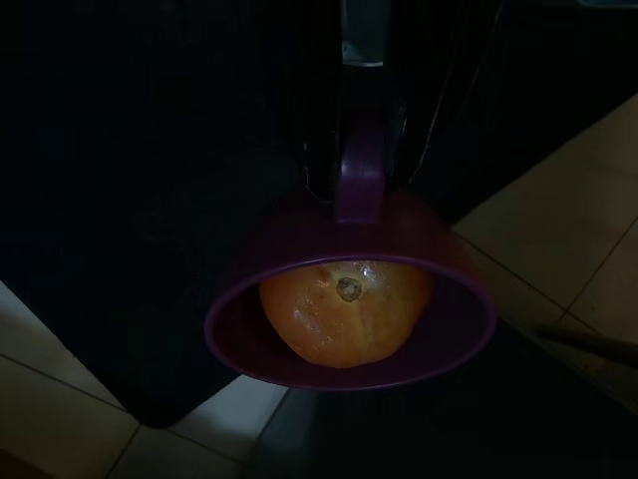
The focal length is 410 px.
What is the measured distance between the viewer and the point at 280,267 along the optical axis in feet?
0.318

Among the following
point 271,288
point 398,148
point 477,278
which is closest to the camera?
point 398,148

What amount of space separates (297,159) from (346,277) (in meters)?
0.067

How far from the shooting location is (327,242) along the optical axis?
0.101 m

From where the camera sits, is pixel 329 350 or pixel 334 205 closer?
pixel 334 205

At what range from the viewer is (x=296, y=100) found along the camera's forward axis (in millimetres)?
67

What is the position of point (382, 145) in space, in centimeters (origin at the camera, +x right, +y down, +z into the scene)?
(1.2, -1.7, 7.9)

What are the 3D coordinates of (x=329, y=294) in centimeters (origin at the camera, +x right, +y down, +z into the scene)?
(0.3, 2.1, 14.1)

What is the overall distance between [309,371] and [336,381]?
0.040 ft

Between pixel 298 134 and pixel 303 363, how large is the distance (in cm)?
12.4

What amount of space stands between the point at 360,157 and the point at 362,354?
94mm

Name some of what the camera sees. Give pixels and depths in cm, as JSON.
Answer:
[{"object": "orange", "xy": [344, 312], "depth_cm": 14.4}]

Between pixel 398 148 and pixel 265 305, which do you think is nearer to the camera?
pixel 398 148

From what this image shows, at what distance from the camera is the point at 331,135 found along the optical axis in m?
0.074

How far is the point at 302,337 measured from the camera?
148mm

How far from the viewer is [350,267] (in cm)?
13.4

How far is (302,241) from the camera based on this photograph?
10.1 cm

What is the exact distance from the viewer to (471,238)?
2.159 feet
